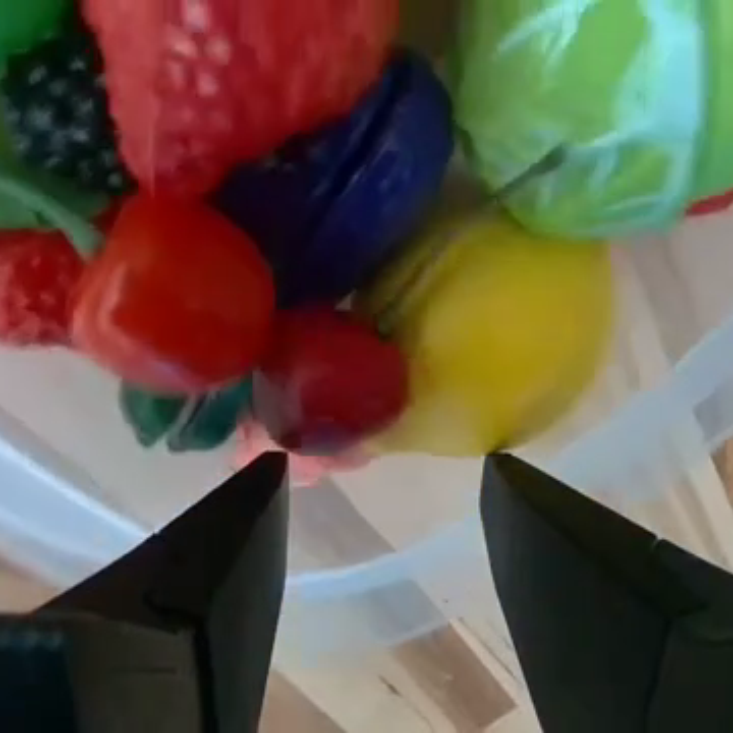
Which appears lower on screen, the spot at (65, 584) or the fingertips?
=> the spot at (65, 584)
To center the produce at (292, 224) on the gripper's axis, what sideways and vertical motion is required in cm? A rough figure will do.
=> left by 2 cm and up by 4 cm
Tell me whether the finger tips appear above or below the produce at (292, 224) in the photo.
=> below
